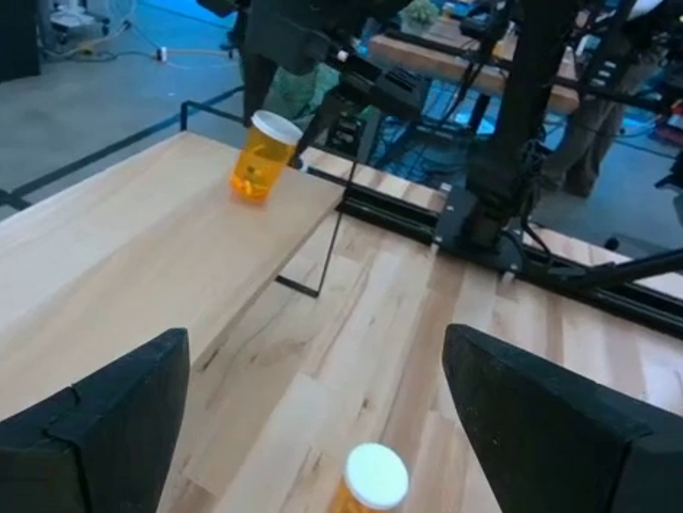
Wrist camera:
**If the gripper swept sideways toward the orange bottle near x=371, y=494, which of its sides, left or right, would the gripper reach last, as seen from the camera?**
right

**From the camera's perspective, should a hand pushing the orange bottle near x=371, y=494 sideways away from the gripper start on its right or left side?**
left

